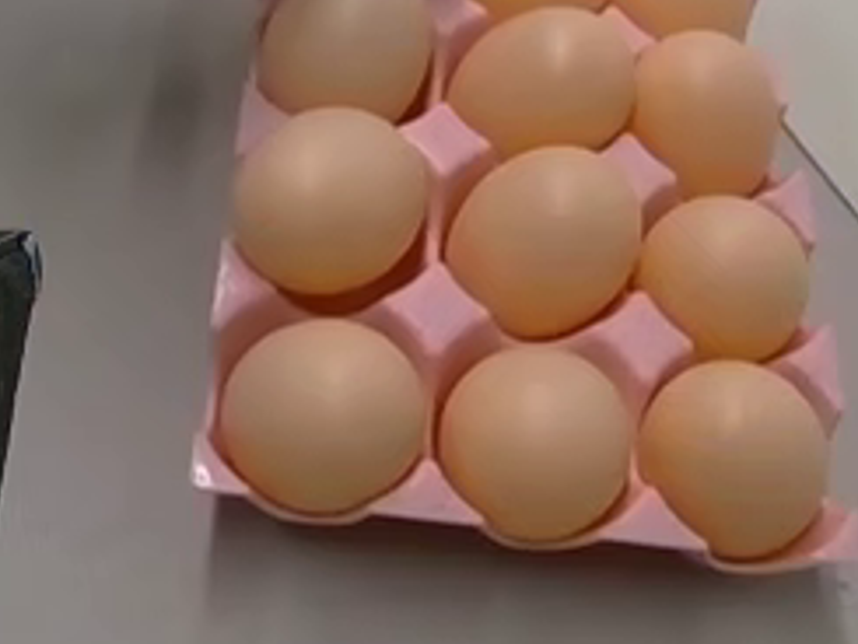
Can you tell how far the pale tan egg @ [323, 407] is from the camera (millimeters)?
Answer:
About 271 millimeters.
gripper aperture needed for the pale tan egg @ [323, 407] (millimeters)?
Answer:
About 39 millimeters.
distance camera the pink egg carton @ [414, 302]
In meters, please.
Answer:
Roughly 0.296 meters.
